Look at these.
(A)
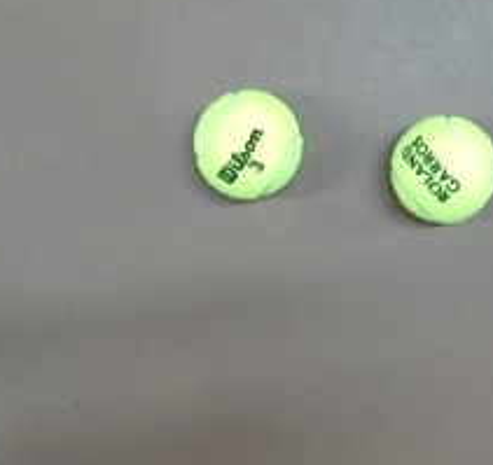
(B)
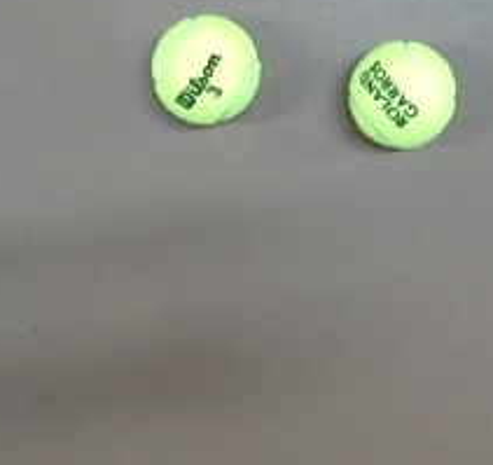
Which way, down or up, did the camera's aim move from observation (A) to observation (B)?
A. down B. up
A.

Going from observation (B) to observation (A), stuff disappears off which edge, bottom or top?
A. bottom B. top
A.

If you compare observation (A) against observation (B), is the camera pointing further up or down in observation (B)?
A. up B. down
B.

